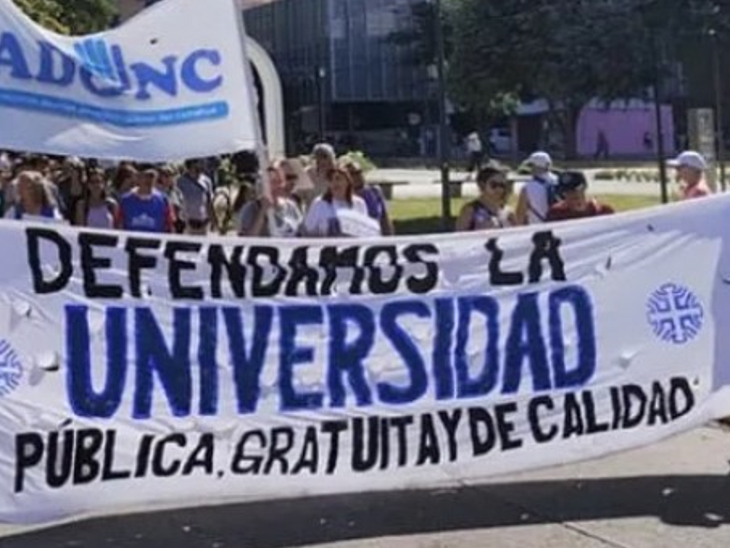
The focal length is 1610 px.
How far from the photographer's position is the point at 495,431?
324 inches

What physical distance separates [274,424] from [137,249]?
3.55ft

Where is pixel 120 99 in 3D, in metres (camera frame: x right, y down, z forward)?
(-1.43, -1.02, 9.33)

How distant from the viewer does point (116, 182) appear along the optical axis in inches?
668

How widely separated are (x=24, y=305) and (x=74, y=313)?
0.25 metres

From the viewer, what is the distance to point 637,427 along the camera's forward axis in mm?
8557

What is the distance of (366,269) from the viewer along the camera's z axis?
322 inches

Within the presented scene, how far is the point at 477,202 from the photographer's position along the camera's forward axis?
11274 mm

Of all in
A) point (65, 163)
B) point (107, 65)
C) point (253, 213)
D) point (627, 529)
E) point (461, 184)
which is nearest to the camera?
point (627, 529)

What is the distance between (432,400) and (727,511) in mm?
1532

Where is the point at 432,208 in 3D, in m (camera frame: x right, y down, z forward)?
(1.43, -1.38, 34.30)

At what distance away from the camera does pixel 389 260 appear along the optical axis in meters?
8.23

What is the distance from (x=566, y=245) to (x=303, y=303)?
151cm

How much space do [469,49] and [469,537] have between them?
937 inches

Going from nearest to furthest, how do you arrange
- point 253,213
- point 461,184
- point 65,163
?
point 253,213, point 65,163, point 461,184

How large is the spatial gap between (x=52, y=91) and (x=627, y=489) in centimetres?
388

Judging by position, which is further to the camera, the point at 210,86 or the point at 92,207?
the point at 92,207

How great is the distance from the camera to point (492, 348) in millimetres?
8342

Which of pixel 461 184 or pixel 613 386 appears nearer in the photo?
pixel 613 386

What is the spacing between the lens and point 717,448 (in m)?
9.84

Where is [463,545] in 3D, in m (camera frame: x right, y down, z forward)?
(0.45, 1.24, 7.38)

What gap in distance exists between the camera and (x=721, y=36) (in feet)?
83.9

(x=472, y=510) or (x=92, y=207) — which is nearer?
(x=472, y=510)
